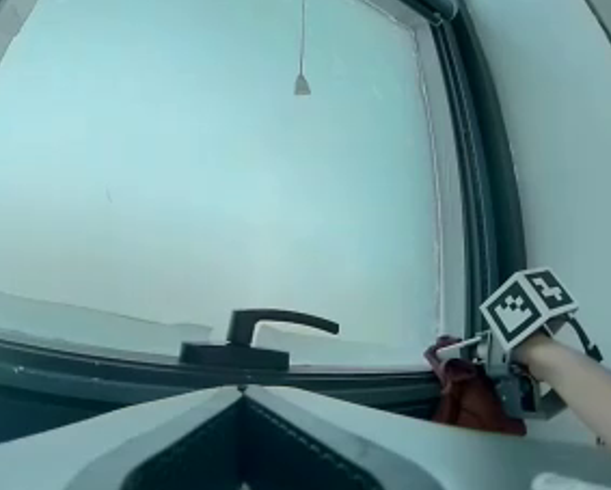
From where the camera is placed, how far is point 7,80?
251 millimetres

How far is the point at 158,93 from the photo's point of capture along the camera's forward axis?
0.352 metres

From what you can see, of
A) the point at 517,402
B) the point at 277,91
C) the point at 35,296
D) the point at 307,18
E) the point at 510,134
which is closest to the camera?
the point at 35,296

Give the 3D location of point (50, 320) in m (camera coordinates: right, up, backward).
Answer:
(-0.244, -0.078, -0.253)

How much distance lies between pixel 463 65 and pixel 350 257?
1.670ft

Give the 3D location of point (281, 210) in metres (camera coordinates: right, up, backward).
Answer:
(-0.030, 0.044, -0.418)

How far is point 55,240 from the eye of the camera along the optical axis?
0.267 metres

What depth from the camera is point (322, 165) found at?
0.470m

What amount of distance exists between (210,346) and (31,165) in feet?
0.892

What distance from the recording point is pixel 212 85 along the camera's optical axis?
39.4cm

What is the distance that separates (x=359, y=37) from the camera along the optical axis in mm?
587

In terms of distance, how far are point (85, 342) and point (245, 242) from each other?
0.209 metres

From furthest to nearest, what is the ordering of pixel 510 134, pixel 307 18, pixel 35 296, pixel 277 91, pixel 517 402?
pixel 510 134 → pixel 307 18 → pixel 277 91 → pixel 517 402 → pixel 35 296

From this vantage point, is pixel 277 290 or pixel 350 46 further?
pixel 350 46

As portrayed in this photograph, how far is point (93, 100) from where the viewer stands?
0.307 m

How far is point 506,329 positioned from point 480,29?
2.275 feet

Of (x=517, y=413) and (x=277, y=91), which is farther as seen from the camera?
(x=277, y=91)

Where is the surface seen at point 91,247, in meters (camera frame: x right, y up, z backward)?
(-0.216, -0.004, -0.287)

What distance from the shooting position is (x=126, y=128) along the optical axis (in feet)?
1.063

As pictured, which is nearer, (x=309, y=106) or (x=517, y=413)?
(x=517, y=413)

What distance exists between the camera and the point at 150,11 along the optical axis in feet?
1.185

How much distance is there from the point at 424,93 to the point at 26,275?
2.488ft

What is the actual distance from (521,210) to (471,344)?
0.303 m
